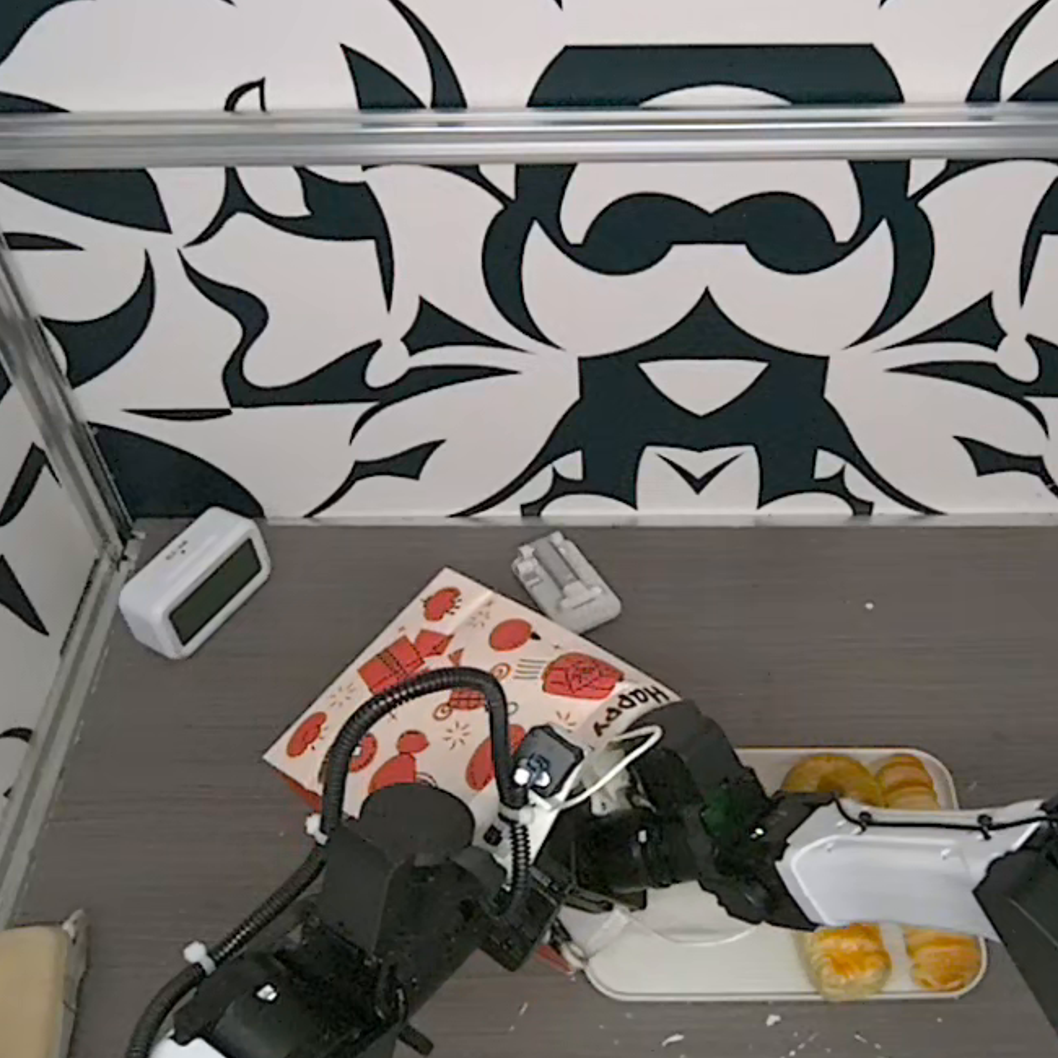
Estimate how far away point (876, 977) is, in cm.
89.2
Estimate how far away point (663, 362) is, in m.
1.141
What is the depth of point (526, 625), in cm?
94.0
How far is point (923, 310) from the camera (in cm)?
110.2
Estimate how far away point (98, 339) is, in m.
1.109
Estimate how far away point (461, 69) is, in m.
0.932
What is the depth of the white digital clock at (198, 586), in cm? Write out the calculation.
Opposite edges: (140, 643), (255, 528)
Actual size ≈ 14.3 cm
Size in pixels = √((255 − 140)² + (643 − 528)²) = 163 px
Focal length ≈ 1230 px
Depth = focal length × actual size ÷ size in pixels = 1230 × 14.3 ÷ 163 = 107.9 cm
